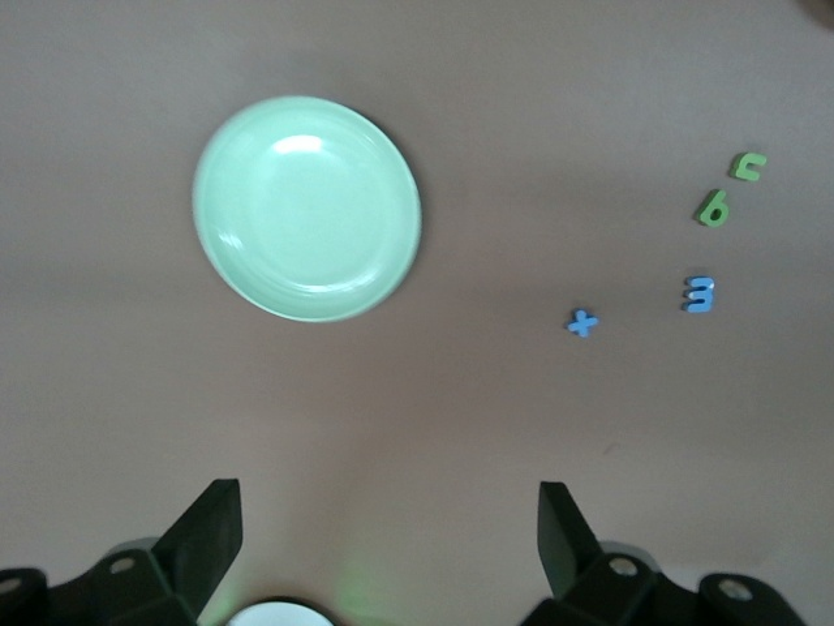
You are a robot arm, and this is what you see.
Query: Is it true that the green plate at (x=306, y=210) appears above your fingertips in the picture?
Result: Yes.
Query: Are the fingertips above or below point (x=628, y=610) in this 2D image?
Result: Above.
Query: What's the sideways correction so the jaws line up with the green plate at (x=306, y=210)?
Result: Left by 9.7 centimetres.
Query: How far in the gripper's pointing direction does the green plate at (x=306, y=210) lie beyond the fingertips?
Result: Roughly 32.0 centimetres.
